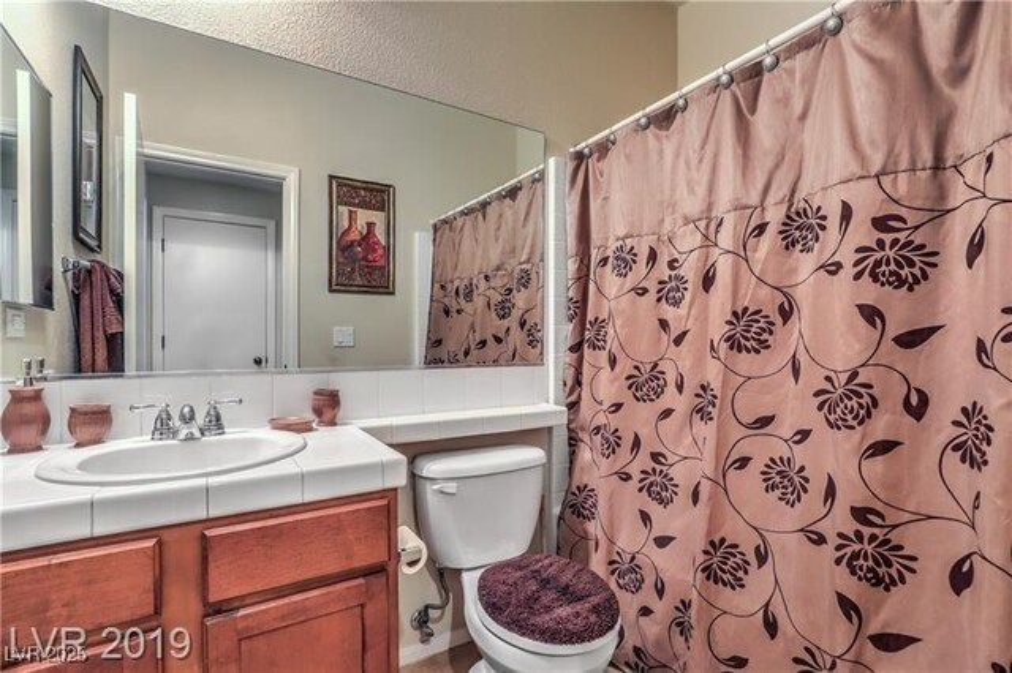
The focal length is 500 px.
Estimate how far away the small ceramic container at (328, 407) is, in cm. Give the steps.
Edge pixels: (326, 388), (326, 426)
Physical size ≈ 11.1 cm
Apparent size = 426 - 388 = 38 px
Depth = focal length * physical size / apparent size = 500 * 11.1 / 38 = 146.1 cm
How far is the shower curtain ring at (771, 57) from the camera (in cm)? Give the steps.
Edge pixels: (765, 43), (772, 70)
Physical size ≈ 7.1 cm
Apparent size = sqrt((772 - 765)^2 + (70 - 43)^2) = 28 px
Depth = focal length * physical size / apparent size = 500 * 7.1 / 28 = 126.8 cm
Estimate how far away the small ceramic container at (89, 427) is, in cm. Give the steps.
Edge pixels: (67, 424), (112, 424)
Physical size ≈ 10.6 cm
Apparent size = 112 - 67 = 45 px
Depth = focal length * physical size / apparent size = 500 * 10.6 / 45 = 117.8 cm
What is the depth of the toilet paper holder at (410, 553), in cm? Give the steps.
Edge pixels: (405, 525), (410, 575)
Physical size ≈ 12.7 cm
Apparent size = sqrt((410 - 405)^2 + (575 - 525)^2) = 50 px
Depth = focal length * physical size / apparent size = 500 * 12.7 / 50 = 127.0 cm
